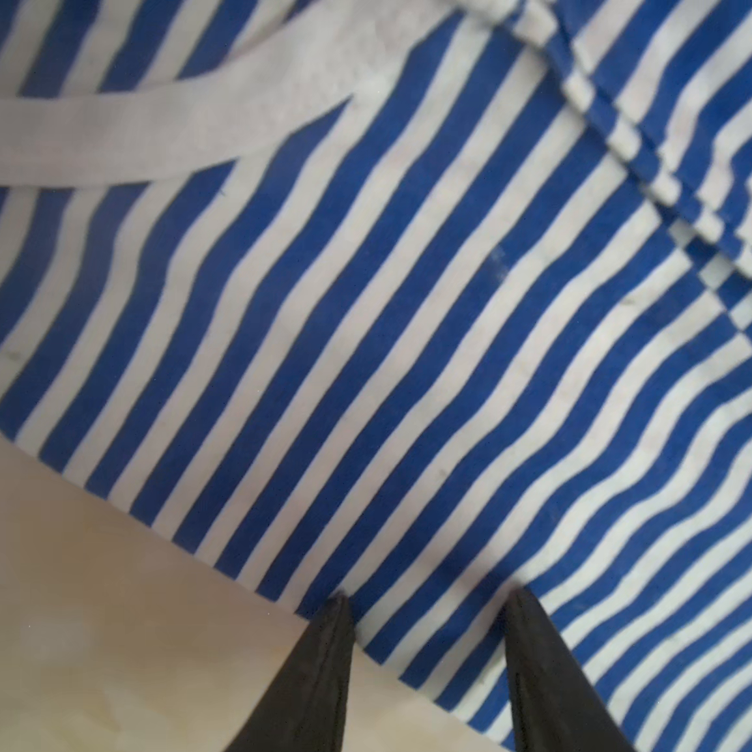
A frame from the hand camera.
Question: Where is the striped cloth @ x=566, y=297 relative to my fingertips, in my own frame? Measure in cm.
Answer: right 2.7 centimetres; up 6.5 centimetres; forward 1.3 centimetres

